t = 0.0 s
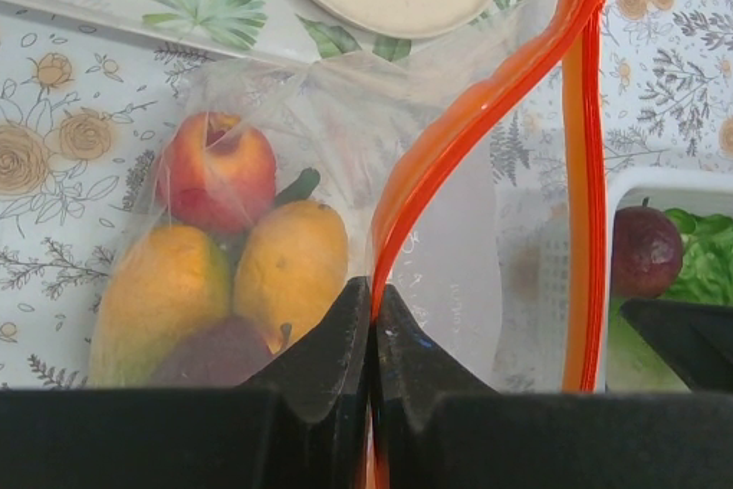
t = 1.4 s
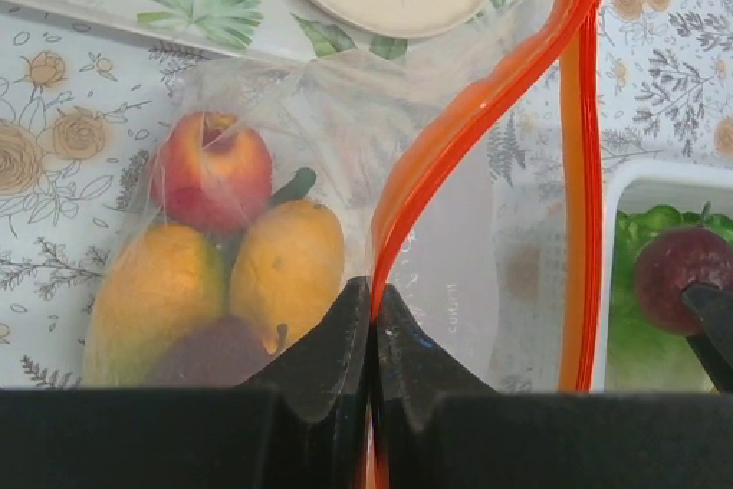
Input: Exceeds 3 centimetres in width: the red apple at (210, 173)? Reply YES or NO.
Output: YES
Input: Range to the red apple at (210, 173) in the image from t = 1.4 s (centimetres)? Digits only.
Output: 28.6
